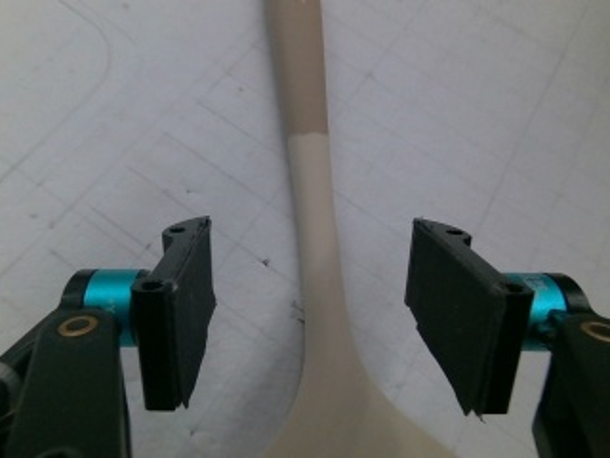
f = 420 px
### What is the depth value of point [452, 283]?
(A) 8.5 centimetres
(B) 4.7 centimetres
(A) 8.5 centimetres

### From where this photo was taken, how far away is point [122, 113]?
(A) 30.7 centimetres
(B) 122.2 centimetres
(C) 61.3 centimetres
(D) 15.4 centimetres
(D) 15.4 centimetres

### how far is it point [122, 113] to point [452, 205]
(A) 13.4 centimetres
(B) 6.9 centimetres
(A) 13.4 centimetres

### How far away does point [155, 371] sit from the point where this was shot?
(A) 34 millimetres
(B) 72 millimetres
(B) 72 millimetres

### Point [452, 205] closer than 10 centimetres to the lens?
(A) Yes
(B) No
(B) No

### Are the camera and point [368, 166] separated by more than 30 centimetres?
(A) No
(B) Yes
(A) No

